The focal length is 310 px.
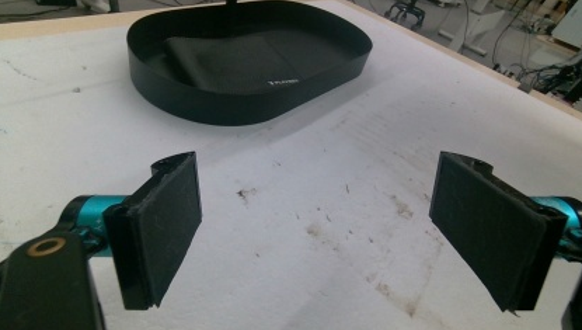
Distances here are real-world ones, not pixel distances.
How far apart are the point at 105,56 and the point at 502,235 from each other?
315 mm

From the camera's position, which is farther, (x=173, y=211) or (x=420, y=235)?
(x=420, y=235)

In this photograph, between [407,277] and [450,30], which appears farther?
[450,30]

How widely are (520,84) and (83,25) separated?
69.5 cm

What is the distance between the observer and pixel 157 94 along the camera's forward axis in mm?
229

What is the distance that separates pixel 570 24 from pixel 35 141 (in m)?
4.79

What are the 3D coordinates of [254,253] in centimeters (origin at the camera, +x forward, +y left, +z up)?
(16.9, 2.0, -4.9)

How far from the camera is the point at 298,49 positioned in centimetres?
38.1

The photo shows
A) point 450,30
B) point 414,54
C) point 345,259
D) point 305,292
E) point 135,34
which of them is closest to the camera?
point 305,292

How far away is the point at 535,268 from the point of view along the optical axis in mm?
67

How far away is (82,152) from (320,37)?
33.7cm

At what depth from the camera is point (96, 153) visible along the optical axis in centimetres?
19.1

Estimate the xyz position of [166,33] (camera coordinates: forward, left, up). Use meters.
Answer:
(0.300, 0.124, 0.131)

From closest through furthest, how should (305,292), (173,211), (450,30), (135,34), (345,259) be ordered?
(173,211) < (305,292) < (345,259) < (135,34) < (450,30)

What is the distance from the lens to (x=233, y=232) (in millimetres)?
175

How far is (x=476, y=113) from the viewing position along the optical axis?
378 mm

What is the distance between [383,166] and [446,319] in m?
0.12

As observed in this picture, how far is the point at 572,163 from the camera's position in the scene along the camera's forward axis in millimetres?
345

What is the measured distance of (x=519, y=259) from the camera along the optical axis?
7.0cm

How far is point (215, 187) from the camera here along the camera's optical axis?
0.20 m

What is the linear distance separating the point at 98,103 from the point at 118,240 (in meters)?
0.20

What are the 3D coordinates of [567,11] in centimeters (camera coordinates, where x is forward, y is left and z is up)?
(346.4, -312.5, 173.1)
